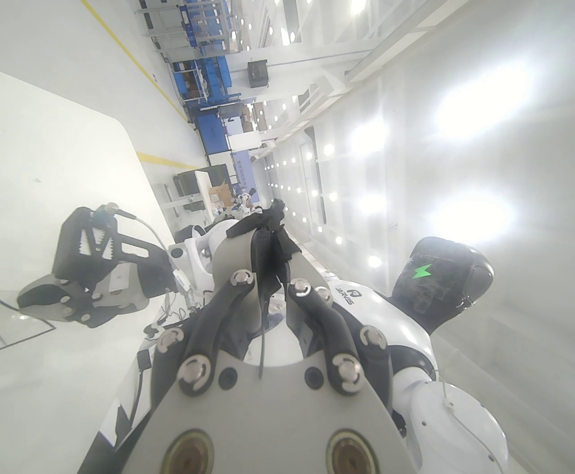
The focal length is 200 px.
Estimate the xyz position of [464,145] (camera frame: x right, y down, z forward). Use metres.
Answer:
(3.147, -1.506, 3.354)

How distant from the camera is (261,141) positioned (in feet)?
23.52

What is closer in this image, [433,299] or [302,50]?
[433,299]

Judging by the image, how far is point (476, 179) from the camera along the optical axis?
10.747 ft

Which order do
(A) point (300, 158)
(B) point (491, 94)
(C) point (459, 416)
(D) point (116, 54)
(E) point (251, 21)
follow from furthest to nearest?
(A) point (300, 158) → (E) point (251, 21) → (B) point (491, 94) → (D) point (116, 54) → (C) point (459, 416)

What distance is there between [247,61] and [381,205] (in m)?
5.27

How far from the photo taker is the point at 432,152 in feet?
12.48

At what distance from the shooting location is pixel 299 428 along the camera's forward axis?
0.165 ft

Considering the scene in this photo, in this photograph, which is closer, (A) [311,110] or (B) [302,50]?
(B) [302,50]

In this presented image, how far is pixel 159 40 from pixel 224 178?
11.462 ft

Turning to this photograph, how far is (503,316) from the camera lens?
3239mm

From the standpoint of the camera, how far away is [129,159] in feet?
2.33

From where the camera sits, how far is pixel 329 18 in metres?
4.95

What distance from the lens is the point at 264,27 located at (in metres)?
5.50

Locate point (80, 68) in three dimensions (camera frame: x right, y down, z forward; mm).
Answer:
(-1706, -1449, 1738)

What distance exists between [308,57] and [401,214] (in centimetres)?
503.1

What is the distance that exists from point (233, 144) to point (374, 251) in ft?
18.40
